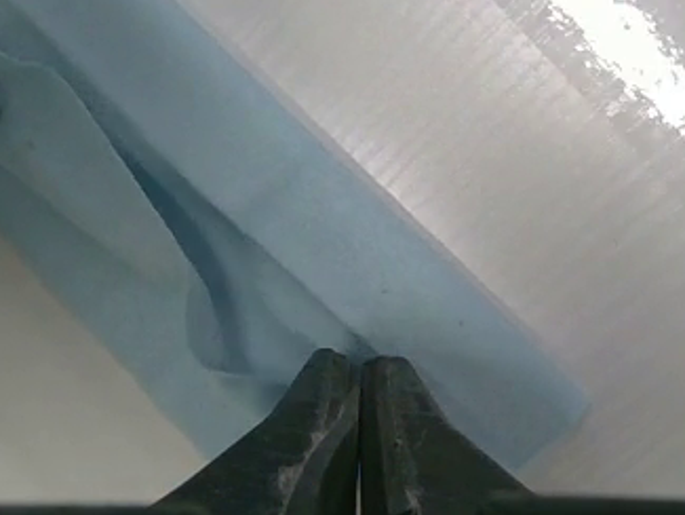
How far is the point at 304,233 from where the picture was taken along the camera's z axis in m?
0.15

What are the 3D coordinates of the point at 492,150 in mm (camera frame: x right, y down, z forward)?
(27, -19, 147)

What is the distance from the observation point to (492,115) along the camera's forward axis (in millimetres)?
146

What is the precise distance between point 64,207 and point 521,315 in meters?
0.09

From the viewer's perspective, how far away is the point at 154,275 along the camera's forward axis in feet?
0.54

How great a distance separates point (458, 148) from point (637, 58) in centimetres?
3.4

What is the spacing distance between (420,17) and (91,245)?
0.258ft

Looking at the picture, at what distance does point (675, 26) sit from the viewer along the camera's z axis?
0.447ft

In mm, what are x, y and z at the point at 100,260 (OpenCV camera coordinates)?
(-49, 1, 167)

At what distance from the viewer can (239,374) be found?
0.16m

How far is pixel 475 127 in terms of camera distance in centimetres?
14.7

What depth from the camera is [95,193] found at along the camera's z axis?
0.531 feet

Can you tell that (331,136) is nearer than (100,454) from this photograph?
Yes

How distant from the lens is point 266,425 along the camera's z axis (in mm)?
104

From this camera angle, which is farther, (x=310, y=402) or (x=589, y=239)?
(x=589, y=239)

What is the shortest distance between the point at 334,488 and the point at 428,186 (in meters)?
0.07

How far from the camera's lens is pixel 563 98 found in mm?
142

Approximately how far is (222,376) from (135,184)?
41 millimetres

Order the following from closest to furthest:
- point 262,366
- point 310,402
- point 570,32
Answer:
1. point 310,402
2. point 570,32
3. point 262,366

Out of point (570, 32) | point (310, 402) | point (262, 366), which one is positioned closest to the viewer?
point (310, 402)

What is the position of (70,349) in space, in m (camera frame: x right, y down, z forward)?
(-0.057, 0.019, 0.174)

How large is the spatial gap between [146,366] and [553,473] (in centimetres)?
8.3

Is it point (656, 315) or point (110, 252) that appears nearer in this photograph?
point (656, 315)
